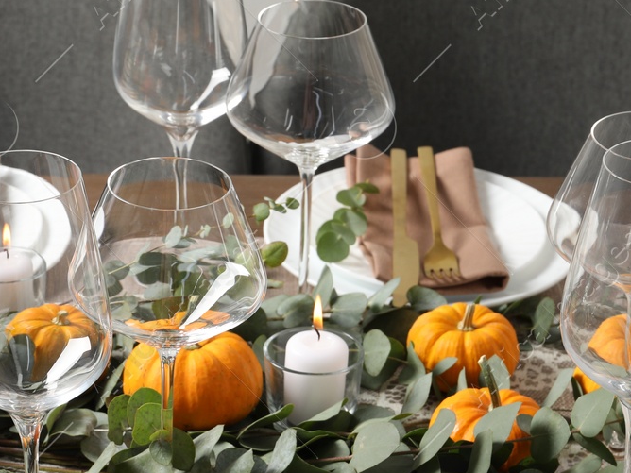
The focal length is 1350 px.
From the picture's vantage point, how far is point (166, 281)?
33.2 inches

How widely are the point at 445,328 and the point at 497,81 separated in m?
0.84

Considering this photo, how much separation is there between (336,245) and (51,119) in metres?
0.73

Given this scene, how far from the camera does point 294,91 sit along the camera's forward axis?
118 cm

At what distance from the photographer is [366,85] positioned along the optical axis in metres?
1.19

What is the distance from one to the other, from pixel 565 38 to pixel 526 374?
836mm

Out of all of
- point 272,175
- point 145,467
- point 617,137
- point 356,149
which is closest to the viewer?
point 145,467

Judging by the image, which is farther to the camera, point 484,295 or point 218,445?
point 484,295

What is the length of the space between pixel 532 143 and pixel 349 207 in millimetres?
651

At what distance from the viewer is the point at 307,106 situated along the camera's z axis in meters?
1.18

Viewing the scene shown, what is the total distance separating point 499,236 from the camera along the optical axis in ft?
4.53

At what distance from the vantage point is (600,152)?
41.5 inches

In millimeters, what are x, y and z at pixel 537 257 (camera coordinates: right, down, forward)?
(213, 21, 1334)

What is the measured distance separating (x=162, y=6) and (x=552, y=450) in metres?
0.54

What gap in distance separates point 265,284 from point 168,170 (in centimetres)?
10

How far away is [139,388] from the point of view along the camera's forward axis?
0.99 m

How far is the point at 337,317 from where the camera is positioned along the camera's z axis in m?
1.18

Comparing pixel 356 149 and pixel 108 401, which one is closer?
pixel 108 401

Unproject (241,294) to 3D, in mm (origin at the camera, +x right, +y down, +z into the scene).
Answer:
(-48, 37, 868)

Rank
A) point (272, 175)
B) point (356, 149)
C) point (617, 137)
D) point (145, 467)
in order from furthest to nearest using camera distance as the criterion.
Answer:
point (272, 175), point (356, 149), point (617, 137), point (145, 467)

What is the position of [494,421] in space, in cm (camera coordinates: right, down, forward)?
(12, 13, 95)

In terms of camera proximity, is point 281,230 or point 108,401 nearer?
point 108,401

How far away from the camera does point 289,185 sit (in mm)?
1530
